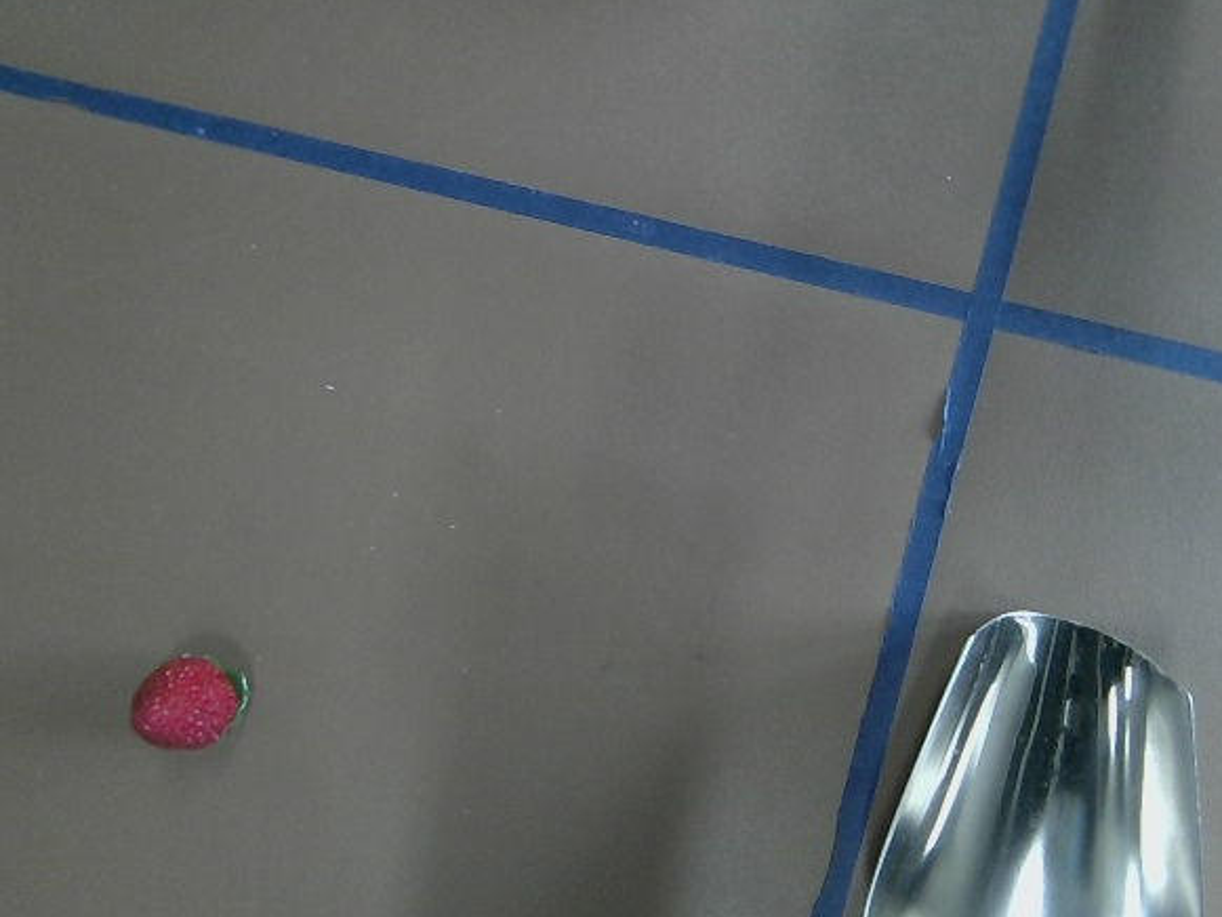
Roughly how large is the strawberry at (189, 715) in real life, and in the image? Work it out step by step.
Real size ≈ 3.0 cm
Opposite edges: (189, 657), (189, 747)
Size in pixels = 747 - 657 = 90 px
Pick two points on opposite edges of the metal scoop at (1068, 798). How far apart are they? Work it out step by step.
Real size ≈ 9.0 cm
Opposite edges: (903, 798), (1195, 798)
Size in pixels = 1195 - 903 = 292 px
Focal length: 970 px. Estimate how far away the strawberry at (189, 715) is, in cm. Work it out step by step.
Depth = focal length * real size / size in pixels = 970 * 3.0 / 90 = 32.3 cm
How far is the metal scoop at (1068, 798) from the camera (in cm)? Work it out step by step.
Depth = focal length * real size / size in pixels = 970 * 9.0 / 292 = 29.9 cm
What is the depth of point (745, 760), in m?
0.327
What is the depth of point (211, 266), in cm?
35.2
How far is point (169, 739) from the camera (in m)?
0.318
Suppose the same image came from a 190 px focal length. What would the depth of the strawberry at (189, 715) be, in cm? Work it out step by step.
Depth = focal length * real size / size in pixels = 190 * 3.0 / 90 = 6.3 cm
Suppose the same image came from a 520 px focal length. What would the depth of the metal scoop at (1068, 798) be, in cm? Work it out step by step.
Depth = focal length * real size / size in pixels = 520 * 9.0 / 292 = 16.0 cm
